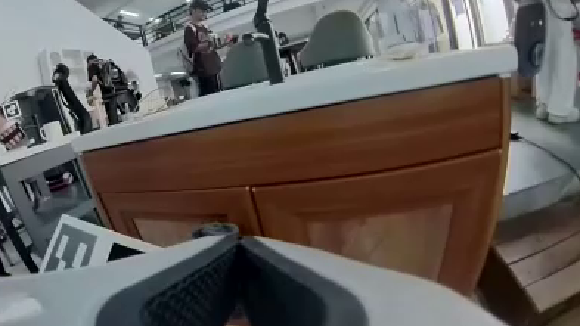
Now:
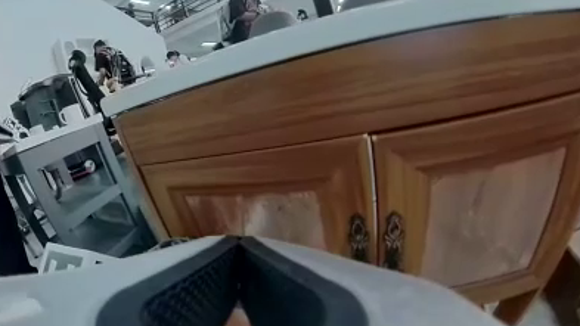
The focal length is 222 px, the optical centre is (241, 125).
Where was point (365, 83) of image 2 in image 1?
[246, 151]
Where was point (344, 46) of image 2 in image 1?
[232, 124]
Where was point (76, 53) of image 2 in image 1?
[60, 67]
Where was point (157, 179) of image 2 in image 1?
[113, 204]
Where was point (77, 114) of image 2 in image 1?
[57, 131]
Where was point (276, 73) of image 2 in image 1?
[187, 139]
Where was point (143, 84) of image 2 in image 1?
[106, 129]
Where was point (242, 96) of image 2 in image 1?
[167, 152]
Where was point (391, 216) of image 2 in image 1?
hidden
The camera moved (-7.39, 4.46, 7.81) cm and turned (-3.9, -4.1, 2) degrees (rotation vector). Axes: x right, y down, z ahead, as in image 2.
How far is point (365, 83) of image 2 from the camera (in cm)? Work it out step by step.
Same point in image 1: (246, 151)
Lens distortion: too large to triangulate
Depth by eye ≈ 16.0 cm
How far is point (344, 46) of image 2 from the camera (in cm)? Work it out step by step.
Same point in image 1: (232, 124)
Lens distortion: too large to triangulate
Depth by eye ≈ 16.0 cm
